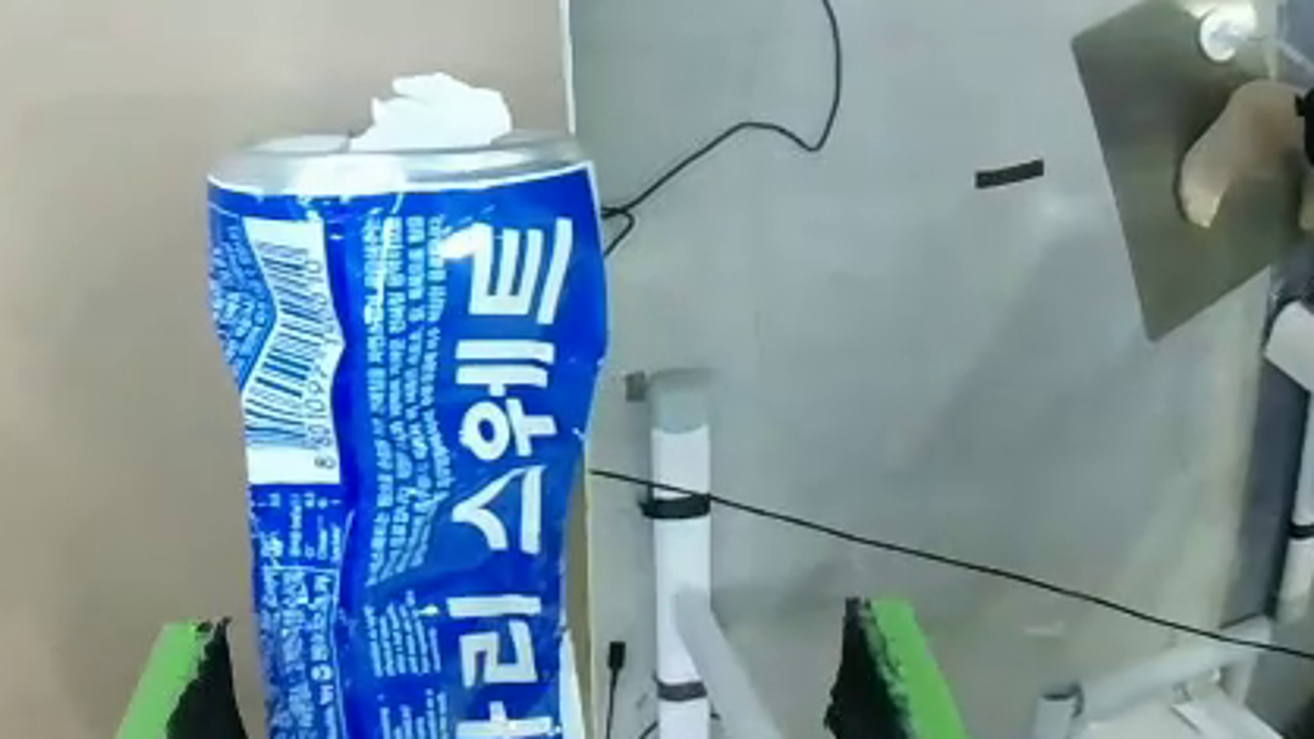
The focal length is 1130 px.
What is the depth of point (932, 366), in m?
1.178
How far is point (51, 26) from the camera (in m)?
0.163
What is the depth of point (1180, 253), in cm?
118.7
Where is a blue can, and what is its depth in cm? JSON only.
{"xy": [407, 608], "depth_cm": 14.7}
